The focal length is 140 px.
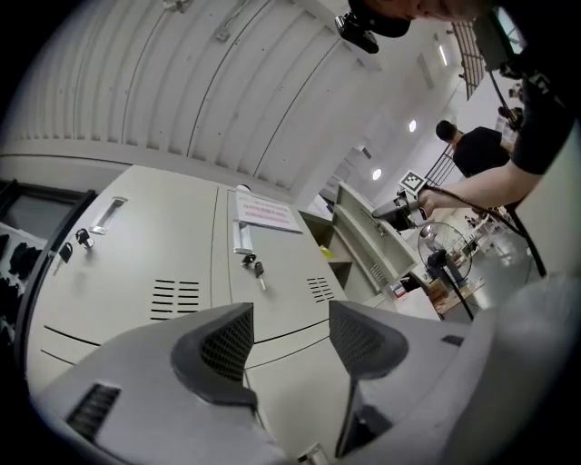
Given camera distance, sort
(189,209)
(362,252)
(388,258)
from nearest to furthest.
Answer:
(189,209), (388,258), (362,252)

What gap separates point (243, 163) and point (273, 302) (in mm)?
1478

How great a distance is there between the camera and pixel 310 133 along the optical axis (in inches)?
50.99

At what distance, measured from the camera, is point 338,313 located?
0.329ft

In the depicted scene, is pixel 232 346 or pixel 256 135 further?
pixel 256 135

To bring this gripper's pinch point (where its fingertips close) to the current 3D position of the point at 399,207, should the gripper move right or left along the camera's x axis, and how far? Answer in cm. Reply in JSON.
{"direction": "right", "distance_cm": 31.2}

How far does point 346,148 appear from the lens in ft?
4.193

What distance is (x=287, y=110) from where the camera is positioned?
1.063m

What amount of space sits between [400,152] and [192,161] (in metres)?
6.827

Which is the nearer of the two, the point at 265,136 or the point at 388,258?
the point at 388,258

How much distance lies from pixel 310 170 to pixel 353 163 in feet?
12.302

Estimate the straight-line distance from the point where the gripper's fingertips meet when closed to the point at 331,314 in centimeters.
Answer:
3.4

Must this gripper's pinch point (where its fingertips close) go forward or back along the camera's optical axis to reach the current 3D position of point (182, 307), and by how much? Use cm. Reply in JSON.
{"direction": "forward", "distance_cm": 3.4}

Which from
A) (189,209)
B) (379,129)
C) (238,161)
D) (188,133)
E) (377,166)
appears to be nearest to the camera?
(189,209)

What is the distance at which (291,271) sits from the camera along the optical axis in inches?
12.13

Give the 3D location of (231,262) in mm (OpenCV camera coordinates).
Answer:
(-112, 56, 242)

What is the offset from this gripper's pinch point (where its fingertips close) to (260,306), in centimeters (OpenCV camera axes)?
(-5.9, 7.1, 10.0)

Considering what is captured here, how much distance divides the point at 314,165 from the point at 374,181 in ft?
16.604

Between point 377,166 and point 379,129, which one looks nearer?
point 379,129

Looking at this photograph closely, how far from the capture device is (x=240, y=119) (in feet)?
3.297

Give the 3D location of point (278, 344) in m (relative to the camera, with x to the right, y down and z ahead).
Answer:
(-0.019, 0.173, 0.175)

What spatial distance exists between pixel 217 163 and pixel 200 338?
157.2cm

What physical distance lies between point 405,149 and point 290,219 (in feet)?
22.683

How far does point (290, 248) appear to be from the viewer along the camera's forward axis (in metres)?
0.367

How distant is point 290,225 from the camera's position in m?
0.450

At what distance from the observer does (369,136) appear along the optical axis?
3580mm

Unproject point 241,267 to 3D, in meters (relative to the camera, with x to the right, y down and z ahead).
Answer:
(-0.093, 0.067, 0.247)
